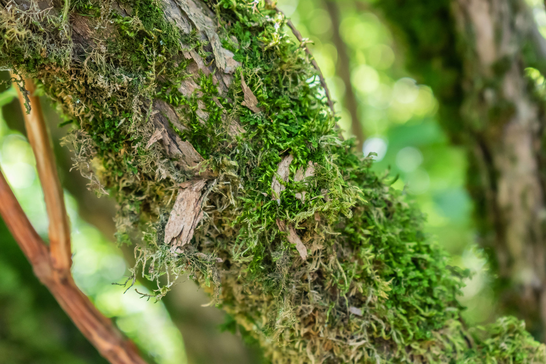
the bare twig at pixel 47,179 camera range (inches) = 9.7
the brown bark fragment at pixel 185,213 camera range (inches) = 7.3
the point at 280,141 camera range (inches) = 7.4
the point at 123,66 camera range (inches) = 6.9
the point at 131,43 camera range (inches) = 6.7
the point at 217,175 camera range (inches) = 7.4
